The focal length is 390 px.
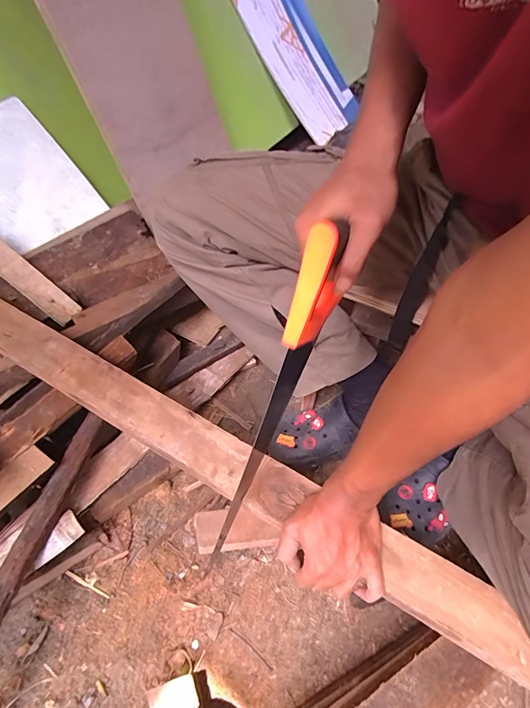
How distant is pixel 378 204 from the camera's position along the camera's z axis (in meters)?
0.330

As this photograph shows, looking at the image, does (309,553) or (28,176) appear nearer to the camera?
(309,553)

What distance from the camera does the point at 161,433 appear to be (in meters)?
0.483

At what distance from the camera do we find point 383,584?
375 mm

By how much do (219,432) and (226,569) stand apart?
0.822ft

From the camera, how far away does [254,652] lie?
483 mm

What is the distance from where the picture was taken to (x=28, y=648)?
1.611 feet

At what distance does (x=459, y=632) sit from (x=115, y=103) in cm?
99.9

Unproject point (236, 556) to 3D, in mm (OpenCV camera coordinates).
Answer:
(-45, 326, 579)

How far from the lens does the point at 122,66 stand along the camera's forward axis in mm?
831

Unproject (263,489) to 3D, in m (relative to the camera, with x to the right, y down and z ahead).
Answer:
(-0.002, 0.163, 0.443)

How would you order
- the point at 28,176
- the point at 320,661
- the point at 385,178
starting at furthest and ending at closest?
1. the point at 28,176
2. the point at 320,661
3. the point at 385,178

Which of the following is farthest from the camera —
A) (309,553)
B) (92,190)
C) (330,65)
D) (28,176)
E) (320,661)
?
(330,65)

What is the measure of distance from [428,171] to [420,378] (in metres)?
0.321

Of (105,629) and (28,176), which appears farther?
(28,176)

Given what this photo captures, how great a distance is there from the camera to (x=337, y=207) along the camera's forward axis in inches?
13.29

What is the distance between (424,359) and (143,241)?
72.9 cm

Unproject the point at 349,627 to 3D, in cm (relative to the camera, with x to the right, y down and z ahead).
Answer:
(12.1, 39.1, 50.4)

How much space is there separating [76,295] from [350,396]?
521mm

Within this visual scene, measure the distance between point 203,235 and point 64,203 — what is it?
0.448 m

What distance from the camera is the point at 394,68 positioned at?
1.148 feet

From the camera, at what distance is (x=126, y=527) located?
1.966 feet

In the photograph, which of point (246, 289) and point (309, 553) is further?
point (246, 289)
